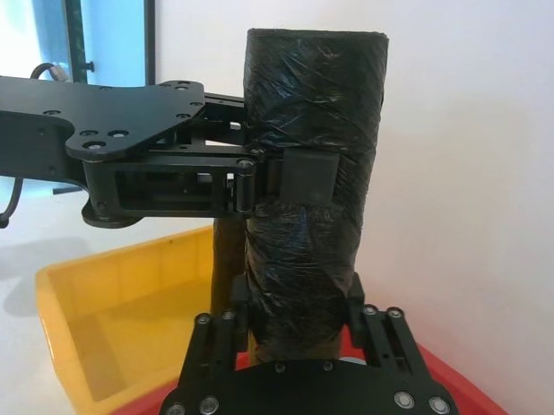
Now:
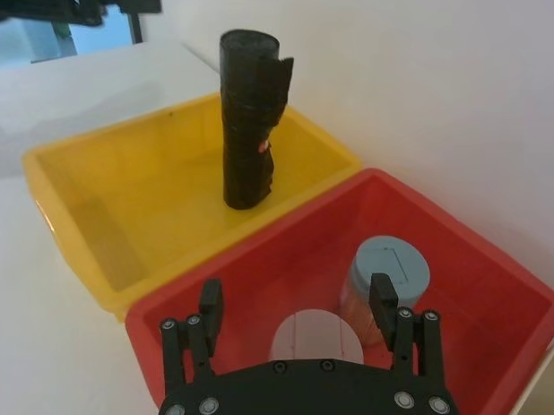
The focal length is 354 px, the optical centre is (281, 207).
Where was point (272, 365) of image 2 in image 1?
on the gripper
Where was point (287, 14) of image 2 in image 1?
hidden
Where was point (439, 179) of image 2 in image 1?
[405, 307]
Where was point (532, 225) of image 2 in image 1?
[488, 352]
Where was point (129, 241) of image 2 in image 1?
[115, 357]
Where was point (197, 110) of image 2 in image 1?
[194, 239]
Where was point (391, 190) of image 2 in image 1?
hidden
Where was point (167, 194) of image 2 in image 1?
[157, 313]
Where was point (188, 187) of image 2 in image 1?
[178, 308]
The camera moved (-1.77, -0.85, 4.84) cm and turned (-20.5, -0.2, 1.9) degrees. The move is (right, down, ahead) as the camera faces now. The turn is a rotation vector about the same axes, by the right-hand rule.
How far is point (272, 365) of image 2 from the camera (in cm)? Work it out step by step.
In image 1: it moves with the camera, so can't triangulate
Depth by eye ≈ 11.1 cm
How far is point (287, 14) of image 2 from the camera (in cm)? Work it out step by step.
In image 1: hidden, so can't triangulate
Depth by eye ≈ 40.4 cm
